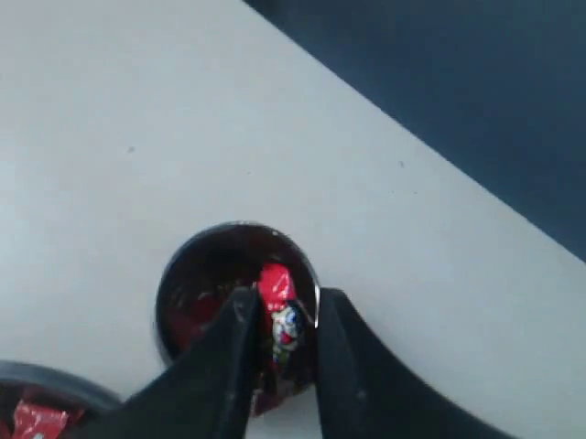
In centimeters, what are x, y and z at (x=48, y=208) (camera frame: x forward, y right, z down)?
(24.7, -13.2, 0.4)

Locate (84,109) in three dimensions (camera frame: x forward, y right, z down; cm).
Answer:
(27.1, -12.3, -5.4)

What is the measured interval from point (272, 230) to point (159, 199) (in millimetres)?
100

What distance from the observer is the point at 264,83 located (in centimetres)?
30.5

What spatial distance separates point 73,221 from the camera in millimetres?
248

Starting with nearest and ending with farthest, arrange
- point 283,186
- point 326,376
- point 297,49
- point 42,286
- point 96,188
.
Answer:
point 326,376 < point 42,286 < point 96,188 < point 283,186 < point 297,49

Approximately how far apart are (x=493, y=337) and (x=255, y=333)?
0.231 m

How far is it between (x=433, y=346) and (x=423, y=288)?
33 millimetres

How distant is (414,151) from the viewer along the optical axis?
312mm

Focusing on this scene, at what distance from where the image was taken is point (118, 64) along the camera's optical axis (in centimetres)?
28.6

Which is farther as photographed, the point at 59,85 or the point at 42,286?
the point at 59,85

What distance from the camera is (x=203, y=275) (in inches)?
8.46

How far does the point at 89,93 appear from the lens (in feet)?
0.902

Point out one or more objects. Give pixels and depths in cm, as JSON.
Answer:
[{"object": "red candy", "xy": [278, 316], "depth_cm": 10.0}, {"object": "cup", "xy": [183, 264], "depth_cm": 18.8}]

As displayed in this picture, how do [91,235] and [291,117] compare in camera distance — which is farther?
[291,117]

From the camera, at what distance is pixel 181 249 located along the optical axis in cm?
17.9

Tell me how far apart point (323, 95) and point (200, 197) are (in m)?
0.113

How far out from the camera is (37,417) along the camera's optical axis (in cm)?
19.4
